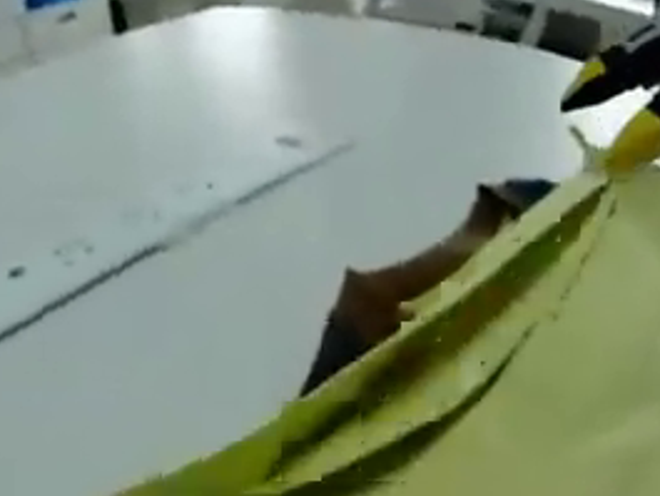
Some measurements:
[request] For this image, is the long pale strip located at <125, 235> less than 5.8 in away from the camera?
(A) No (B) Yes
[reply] (A) No
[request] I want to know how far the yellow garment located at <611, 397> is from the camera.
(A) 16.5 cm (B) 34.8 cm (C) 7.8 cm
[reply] (A) 16.5 cm
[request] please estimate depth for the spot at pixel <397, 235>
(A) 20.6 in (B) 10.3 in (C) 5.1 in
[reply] (B) 10.3 in
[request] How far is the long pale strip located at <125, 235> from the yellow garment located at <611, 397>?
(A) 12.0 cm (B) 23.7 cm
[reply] (B) 23.7 cm
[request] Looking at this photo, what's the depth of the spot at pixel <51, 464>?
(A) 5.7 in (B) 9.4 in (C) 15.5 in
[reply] (A) 5.7 in
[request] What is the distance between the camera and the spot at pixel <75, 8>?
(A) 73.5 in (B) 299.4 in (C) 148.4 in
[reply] (A) 73.5 in
